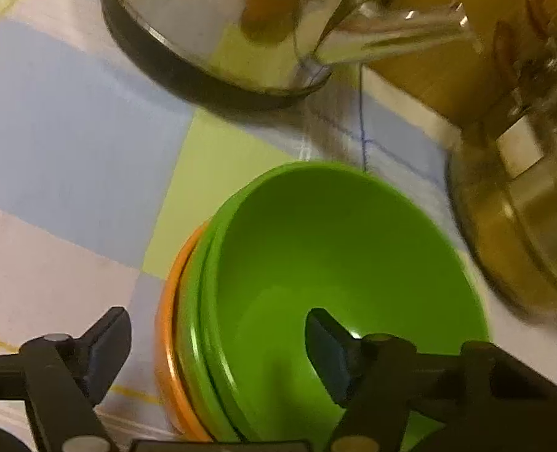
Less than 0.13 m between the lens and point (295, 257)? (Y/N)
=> N
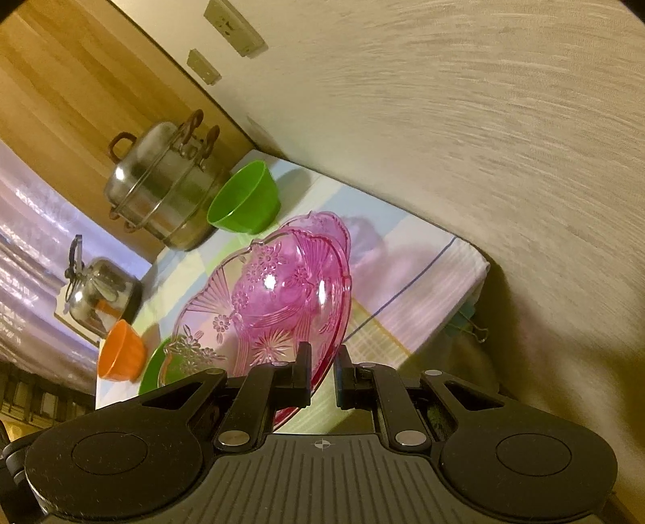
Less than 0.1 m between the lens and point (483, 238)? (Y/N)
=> N
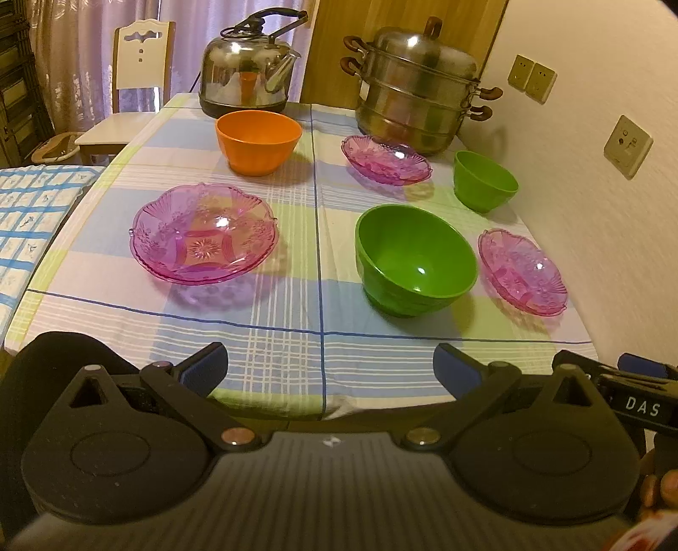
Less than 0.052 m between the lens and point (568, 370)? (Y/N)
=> N
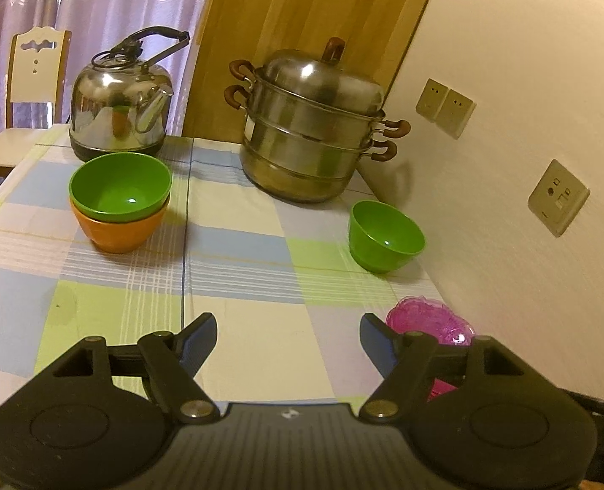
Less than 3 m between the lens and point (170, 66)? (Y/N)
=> Y
